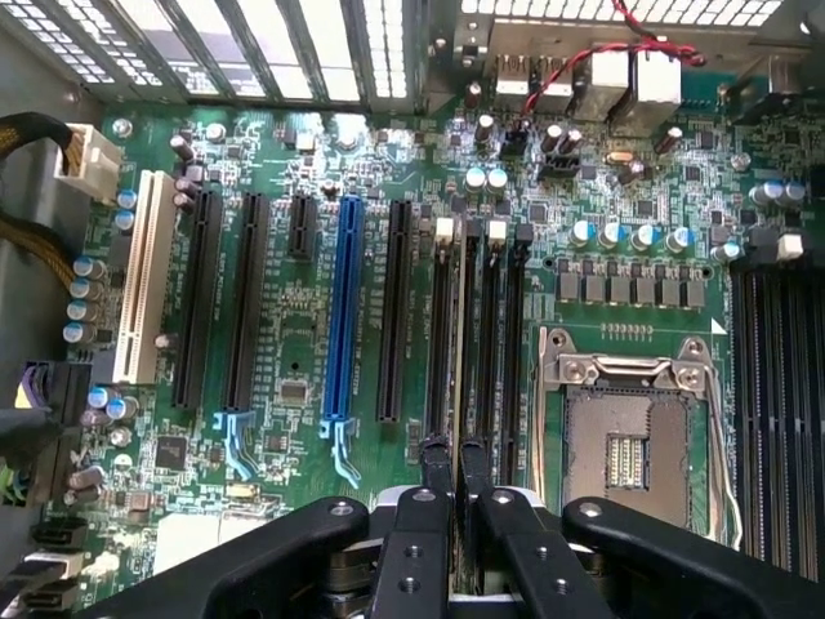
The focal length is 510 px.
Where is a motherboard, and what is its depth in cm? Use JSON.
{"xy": [379, 284], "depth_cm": 21.0}
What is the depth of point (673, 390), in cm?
20.0
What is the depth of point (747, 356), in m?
0.202
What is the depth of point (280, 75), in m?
0.201
